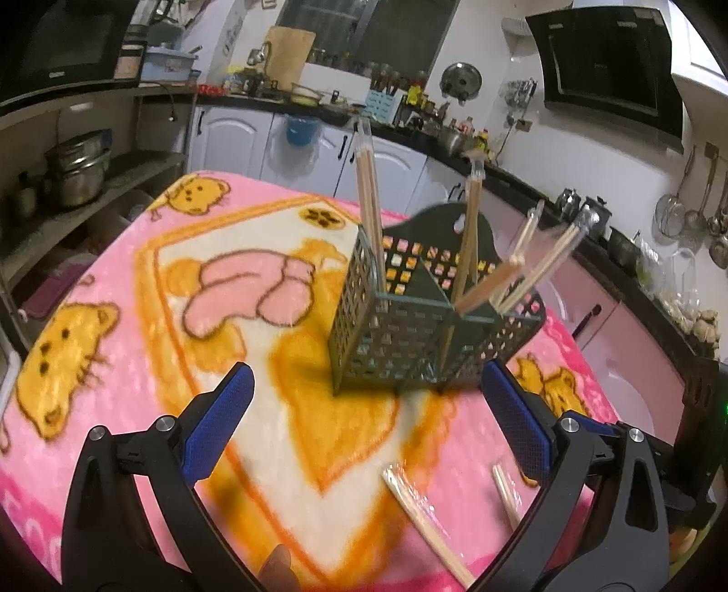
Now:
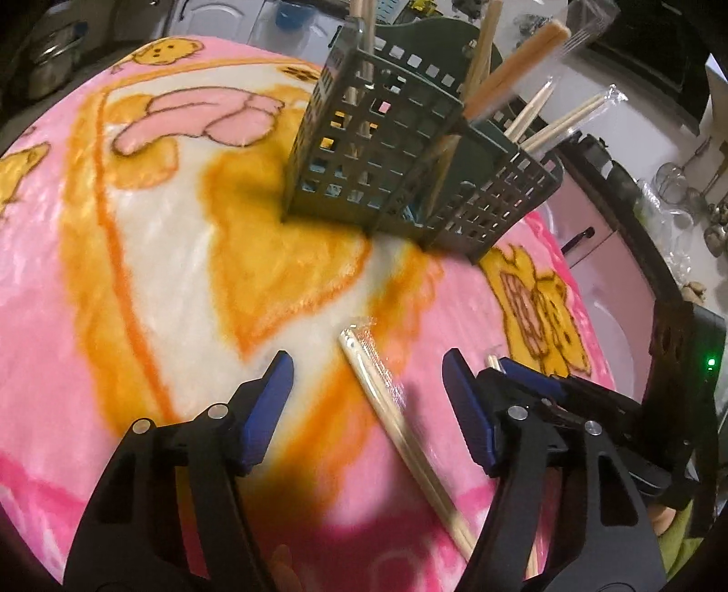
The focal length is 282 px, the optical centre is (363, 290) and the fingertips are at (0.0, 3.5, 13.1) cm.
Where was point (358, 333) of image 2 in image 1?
[395, 471]
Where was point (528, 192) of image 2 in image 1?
[517, 335]
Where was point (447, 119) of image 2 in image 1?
[443, 319]
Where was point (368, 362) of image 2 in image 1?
[402, 487]
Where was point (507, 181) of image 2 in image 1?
[498, 336]
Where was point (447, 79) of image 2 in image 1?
[445, 254]
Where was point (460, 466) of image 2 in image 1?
[471, 545]
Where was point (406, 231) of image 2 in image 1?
[425, 385]
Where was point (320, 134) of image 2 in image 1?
[356, 346]
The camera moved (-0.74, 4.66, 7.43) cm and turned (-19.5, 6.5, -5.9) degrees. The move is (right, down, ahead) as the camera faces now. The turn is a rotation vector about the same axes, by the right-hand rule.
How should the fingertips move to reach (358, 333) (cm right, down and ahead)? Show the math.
In image 1: (395, 471)
Lens distortion: too large to triangulate
Depth ≈ 14.1 cm
Right of the camera = (x − centre x) × depth ÷ focal length = (358 − 363) × 14.1 ÷ 282 = -0.2 cm
Down from the camera = (y − centre y) × depth ÷ focal length = (333 − 290) × 14.1 ÷ 282 = 2.1 cm
From the fingertips = (right, down, depth) − fingertips = (-0.2, 2.1, 14.1) − (0.0, 3.5, 13.1) = (-0.2, -1.4, 1.0) cm
Is that point where the fingertips would close? maybe
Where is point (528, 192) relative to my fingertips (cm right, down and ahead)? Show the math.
In image 1: (517, 335)
Lens distortion: too large to triangulate
Depth ≈ 17.2 cm
Right of the camera ≈ 12.2 cm
Down from the camera ≈ -7.2 cm
From the fingertips = (right, down, depth) − fingertips = (12.2, -7.2, 17.2) − (0.0, 3.5, 13.1) = (12.2, -10.7, 4.1) cm
Is that point where the fingertips would close? no
